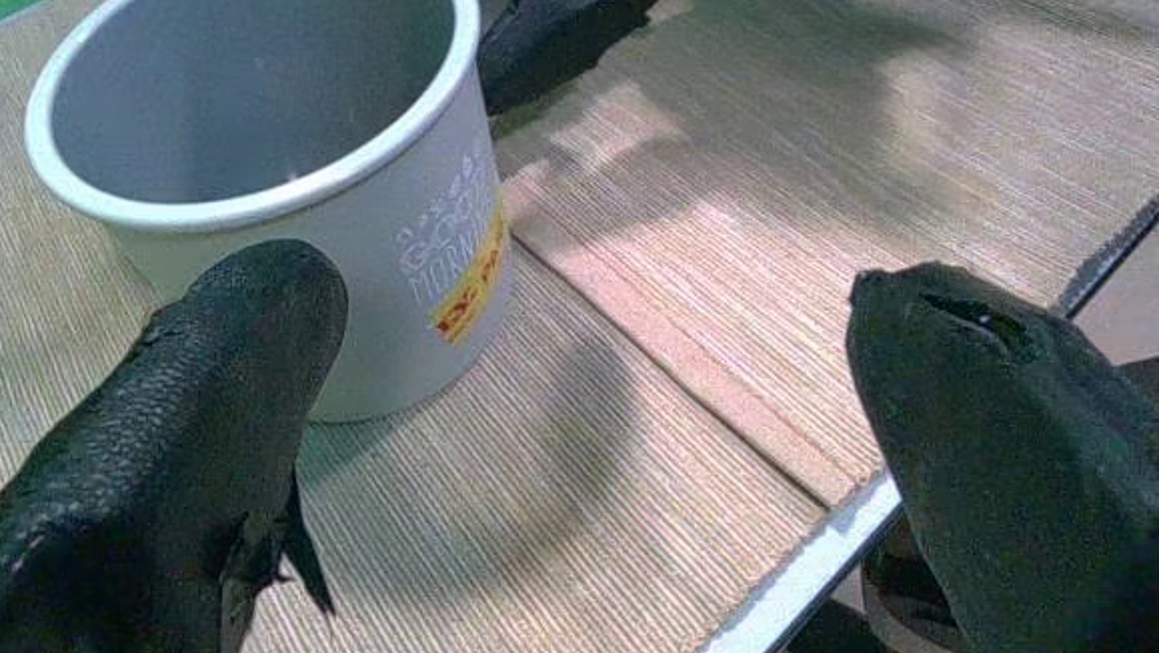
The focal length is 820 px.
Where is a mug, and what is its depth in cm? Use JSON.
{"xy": [275, 87], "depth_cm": 18.6}
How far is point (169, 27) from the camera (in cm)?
16.6
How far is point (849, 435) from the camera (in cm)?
18.2
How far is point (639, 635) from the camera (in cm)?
16.3
